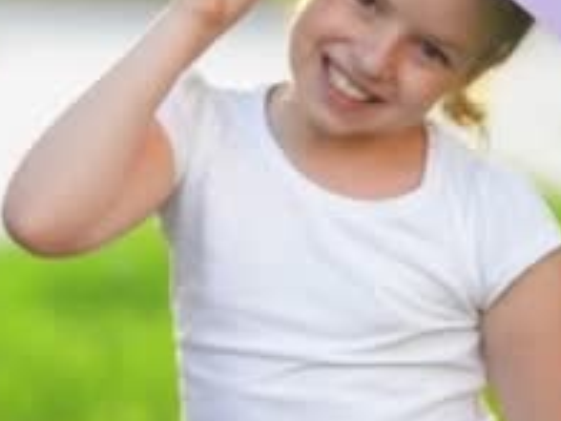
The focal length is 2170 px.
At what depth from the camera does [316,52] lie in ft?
8.73

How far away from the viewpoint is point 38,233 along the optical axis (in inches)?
101

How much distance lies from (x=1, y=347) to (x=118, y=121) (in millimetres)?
4551

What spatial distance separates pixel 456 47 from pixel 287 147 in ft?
0.87

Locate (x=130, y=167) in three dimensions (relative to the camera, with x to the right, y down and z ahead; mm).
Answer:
(-180, -51, 2587)

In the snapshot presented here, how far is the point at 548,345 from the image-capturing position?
8.95 feet

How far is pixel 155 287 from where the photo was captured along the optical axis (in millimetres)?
8296

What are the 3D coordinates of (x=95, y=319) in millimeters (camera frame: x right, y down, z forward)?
(-654, 386, 7667)

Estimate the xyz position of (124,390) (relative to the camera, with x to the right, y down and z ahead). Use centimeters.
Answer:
(-46, 54, 642)

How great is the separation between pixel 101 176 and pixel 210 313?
30 centimetres

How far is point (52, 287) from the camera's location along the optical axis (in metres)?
8.19

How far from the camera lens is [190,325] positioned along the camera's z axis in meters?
2.79

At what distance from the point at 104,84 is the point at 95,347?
15.0 feet

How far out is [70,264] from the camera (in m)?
8.66

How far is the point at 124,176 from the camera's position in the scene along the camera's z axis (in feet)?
8.46

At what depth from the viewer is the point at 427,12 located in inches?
103

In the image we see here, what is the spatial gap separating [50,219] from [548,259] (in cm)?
62

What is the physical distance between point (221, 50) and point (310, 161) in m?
16.6
